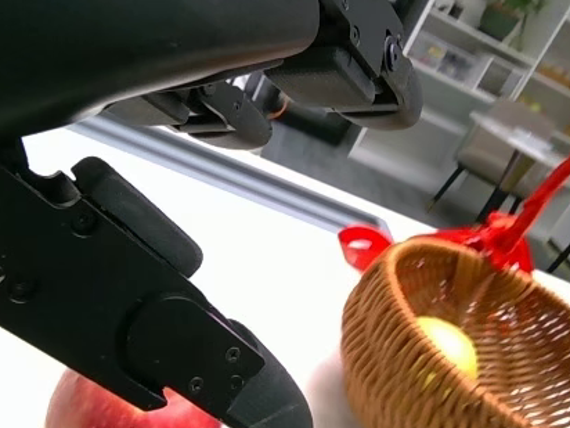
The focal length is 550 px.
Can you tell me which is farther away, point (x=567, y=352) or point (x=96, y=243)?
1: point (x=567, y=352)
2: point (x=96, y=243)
1
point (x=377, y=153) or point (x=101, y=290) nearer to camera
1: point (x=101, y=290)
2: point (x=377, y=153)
1
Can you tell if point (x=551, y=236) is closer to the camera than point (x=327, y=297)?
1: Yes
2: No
2
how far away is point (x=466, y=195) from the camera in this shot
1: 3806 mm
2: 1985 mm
1
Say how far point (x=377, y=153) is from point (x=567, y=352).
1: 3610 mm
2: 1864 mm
1
